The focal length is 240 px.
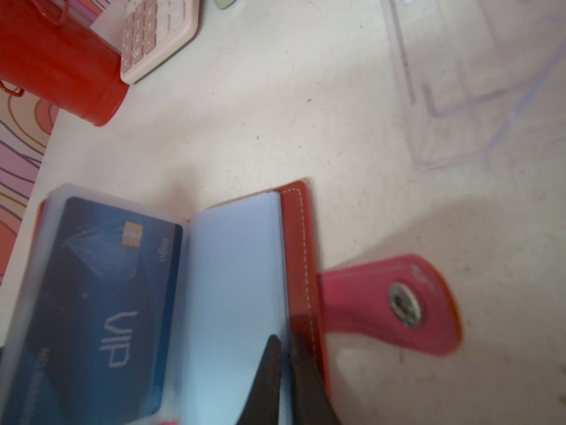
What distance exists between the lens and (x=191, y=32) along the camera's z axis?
0.213m

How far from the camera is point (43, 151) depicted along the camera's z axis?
46.3cm

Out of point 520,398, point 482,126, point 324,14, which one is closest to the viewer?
point 520,398

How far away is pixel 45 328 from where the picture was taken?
85 millimetres

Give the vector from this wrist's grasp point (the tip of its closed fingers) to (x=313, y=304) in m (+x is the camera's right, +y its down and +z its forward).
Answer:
(0.011, -0.016, 0.002)

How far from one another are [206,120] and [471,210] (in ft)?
0.555

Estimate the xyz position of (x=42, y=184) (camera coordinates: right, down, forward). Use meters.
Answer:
(-0.383, -0.041, 0.381)

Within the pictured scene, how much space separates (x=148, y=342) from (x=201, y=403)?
3.6 cm

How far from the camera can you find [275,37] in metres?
0.160

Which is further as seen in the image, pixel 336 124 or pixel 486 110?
pixel 336 124

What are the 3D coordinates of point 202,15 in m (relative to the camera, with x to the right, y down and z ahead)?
(-0.076, -0.174, 0.226)

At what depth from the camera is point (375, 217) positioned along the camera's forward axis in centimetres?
9.8

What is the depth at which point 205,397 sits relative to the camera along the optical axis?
0.108 m

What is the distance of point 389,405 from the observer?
3.18 inches

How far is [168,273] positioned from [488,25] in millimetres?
176

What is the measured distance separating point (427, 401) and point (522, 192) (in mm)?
70

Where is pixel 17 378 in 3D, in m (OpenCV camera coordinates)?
(-0.089, 0.052, 0.080)

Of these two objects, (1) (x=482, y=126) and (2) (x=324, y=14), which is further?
(2) (x=324, y=14)

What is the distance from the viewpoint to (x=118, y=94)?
0.903 feet

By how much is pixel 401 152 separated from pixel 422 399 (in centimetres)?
8.3

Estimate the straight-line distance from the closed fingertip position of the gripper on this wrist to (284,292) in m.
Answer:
0.020

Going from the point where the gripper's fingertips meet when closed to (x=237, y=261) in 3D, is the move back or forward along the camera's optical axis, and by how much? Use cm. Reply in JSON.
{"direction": "forward", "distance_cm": 2.2}

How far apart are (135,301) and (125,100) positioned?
10.16 inches

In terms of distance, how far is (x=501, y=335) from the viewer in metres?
0.071

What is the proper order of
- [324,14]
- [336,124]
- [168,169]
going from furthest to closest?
[168,169] → [324,14] → [336,124]

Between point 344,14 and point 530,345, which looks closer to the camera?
point 530,345

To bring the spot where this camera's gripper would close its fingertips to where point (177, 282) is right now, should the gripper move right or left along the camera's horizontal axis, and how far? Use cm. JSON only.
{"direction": "left", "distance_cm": 5.8}
